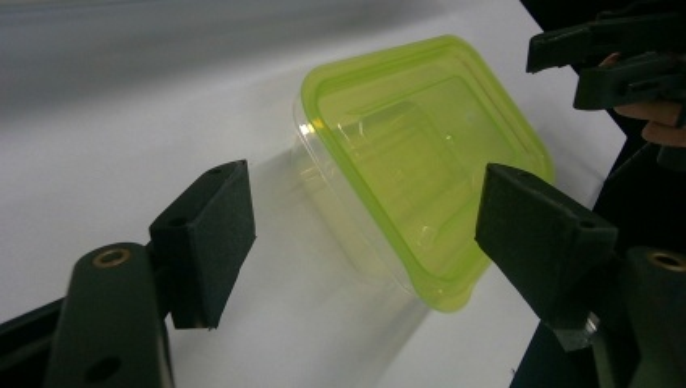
**Give the pixel coordinates of the tub.**
(421, 162)

**What distance is the surface at (41, 275) from the camera at? Reply in plain English.**
Depth: 11.5 cm.

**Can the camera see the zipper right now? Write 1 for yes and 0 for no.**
0

**Looking at this photo, what's the depth of the surface at (105, 130)? Reply in plain English.**
Its depth is about 14.3 cm.

